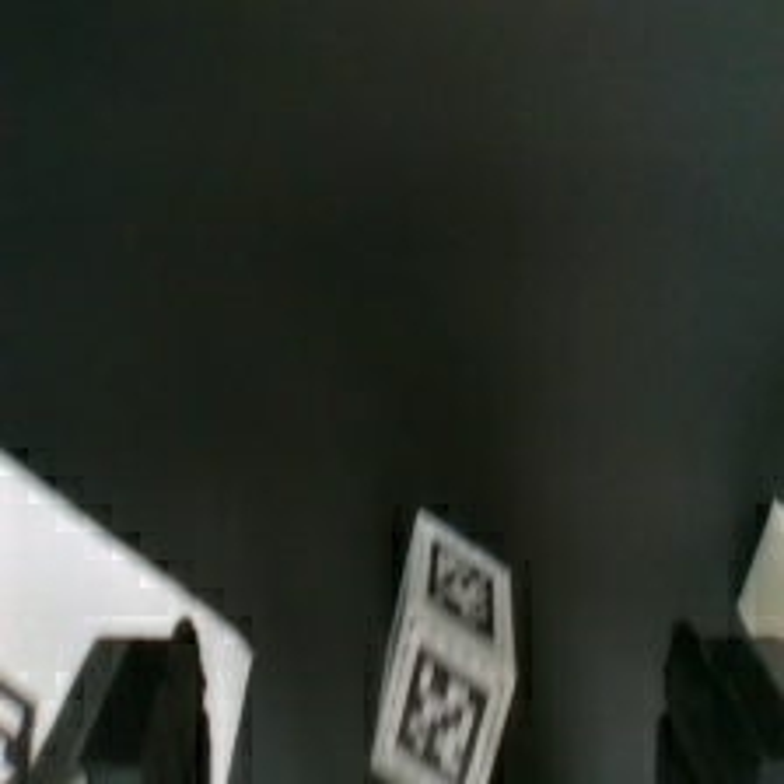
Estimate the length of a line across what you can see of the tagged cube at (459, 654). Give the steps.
Real span ~ 3.2 cm
Edges: (391, 643), (512, 663)
Apparent span = sqrt((512 - 391)**2 + (663 - 643)**2) = 123 px
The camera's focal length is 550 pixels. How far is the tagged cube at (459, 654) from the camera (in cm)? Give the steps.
Distance = focal length * real span / apparent span = 550 * 3.2 / 123 = 14.3 cm
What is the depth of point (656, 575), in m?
0.168
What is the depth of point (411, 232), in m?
0.161
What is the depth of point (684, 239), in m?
0.151
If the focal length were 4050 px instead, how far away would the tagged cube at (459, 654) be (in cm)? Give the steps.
Distance = focal length * real span / apparent span = 4050 * 3.2 / 123 = 105.4 cm
